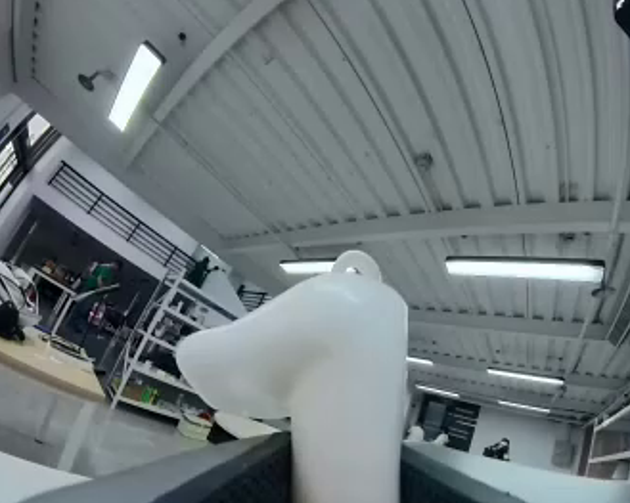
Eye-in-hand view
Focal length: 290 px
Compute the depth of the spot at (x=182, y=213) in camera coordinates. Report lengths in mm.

The camera is 4166 millimetres from the spot at (x=182, y=213).

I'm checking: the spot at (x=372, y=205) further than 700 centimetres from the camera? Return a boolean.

False

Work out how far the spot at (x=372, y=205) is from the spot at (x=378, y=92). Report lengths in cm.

Somewhere around 109.4 centimetres.

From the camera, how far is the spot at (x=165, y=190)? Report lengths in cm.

Somewhere near 396.4 centimetres.

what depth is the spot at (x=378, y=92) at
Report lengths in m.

1.718 metres or so.

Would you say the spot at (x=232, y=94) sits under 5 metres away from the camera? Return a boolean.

True

